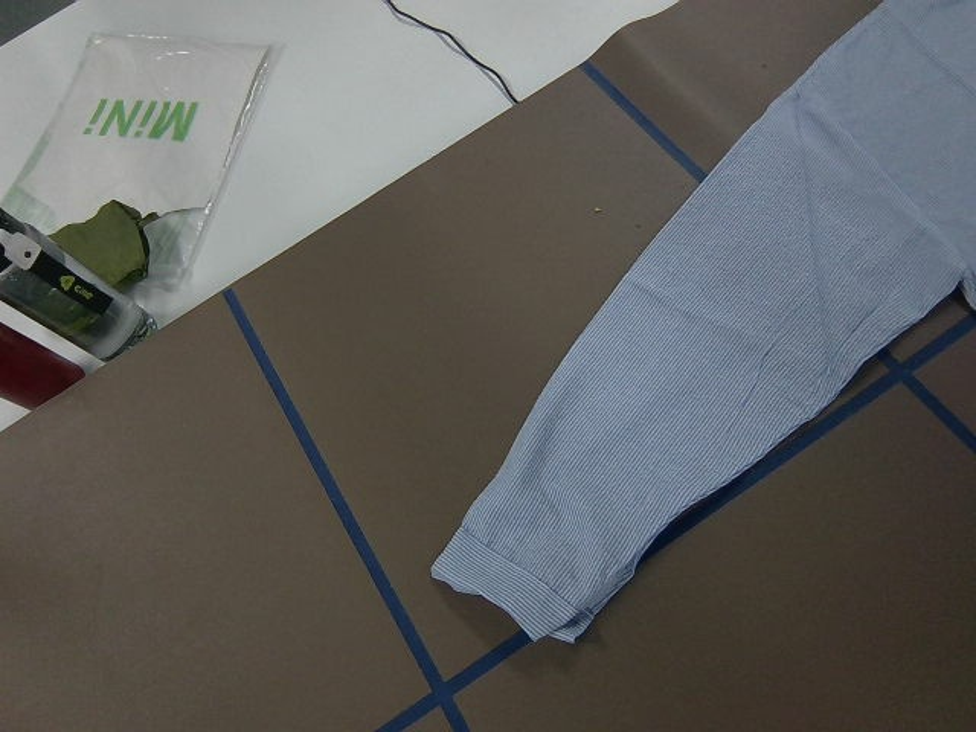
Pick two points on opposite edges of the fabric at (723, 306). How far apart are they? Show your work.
True size ~ 18.5 cm
Opposite edges: (653, 243), (829, 401)
Size in pixels = sqrt((829 - 653)**2 + (401 - 243)**2) = 237 px
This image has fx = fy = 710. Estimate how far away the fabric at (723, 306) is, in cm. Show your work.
Depth = focal length * true size / size in pixels = 710 * 18.5 / 237 = 55.4 cm
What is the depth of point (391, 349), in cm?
59.9
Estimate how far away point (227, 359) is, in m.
0.623
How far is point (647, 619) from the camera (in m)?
0.484
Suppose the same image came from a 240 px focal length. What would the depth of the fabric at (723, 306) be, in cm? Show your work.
Depth = focal length * true size / size in pixels = 240 * 18.5 / 237 = 18.7 cm
